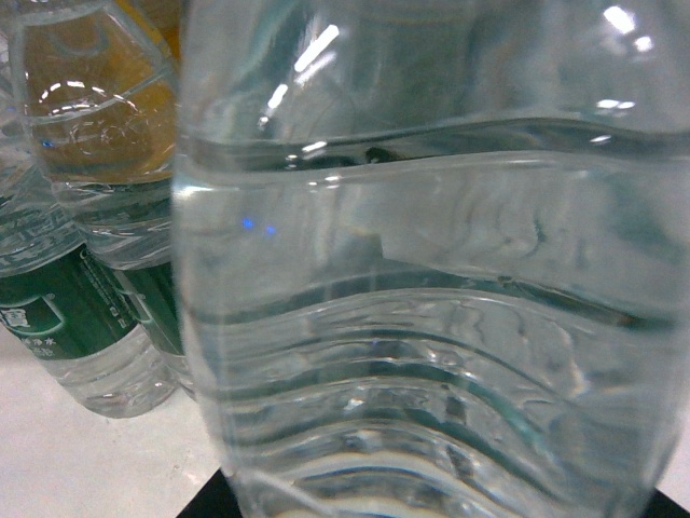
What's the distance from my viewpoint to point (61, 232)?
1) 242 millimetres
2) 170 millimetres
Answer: 2
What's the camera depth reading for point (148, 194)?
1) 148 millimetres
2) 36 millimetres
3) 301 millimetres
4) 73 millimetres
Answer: 1
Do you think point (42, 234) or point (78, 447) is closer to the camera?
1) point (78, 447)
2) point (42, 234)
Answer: 2
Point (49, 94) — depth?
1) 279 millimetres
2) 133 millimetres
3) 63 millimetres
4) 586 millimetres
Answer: 2
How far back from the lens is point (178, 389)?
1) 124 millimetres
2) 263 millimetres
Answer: 2
